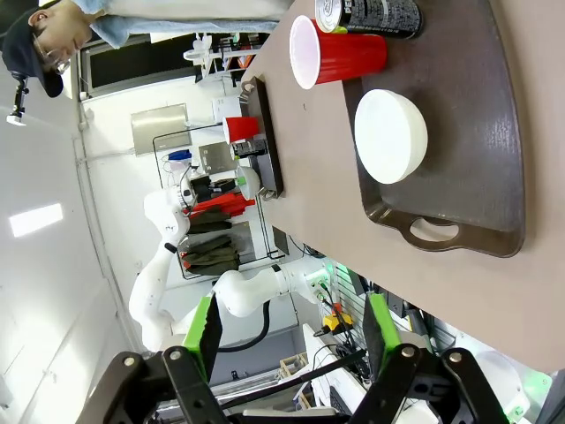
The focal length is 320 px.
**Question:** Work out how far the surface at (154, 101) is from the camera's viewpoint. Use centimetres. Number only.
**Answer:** 392.0

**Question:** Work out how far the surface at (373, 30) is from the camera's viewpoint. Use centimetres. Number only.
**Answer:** 28.7

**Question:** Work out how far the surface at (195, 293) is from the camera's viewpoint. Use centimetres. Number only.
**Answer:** 472.7

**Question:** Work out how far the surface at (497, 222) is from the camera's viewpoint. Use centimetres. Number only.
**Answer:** 28.2

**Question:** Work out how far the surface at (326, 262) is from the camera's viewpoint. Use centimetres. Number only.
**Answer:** 111.7

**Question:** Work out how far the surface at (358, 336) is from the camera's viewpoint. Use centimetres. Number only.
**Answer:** 102.9

